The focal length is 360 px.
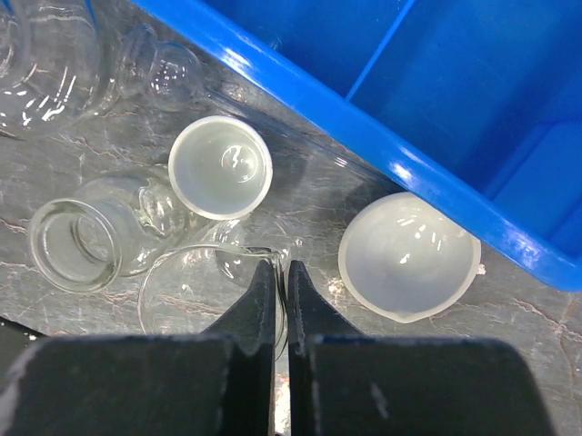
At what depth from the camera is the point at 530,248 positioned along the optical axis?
0.101 metres

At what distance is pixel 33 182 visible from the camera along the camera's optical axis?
0.665 feet

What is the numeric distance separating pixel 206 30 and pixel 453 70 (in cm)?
12.4

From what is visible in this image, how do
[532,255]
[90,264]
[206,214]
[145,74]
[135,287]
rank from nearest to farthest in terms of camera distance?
[532,255] < [90,264] < [206,214] < [145,74] < [135,287]

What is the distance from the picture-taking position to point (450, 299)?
0.563ft

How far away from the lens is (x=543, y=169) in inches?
5.56

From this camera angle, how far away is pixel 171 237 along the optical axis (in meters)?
0.163

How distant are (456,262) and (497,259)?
36mm

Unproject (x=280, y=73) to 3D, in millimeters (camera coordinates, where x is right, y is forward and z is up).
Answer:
(-2, 95, 39)

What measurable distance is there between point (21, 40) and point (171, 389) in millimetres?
154

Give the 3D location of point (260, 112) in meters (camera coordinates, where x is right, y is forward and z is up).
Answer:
(-0.015, 0.181, 0.054)

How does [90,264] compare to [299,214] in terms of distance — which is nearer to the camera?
[90,264]

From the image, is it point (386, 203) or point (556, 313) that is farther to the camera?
point (556, 313)

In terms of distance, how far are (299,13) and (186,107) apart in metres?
0.072

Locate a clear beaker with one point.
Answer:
(190,289)

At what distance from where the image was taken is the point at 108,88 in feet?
0.610

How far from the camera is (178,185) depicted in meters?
0.153

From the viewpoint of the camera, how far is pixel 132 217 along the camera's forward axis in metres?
0.136
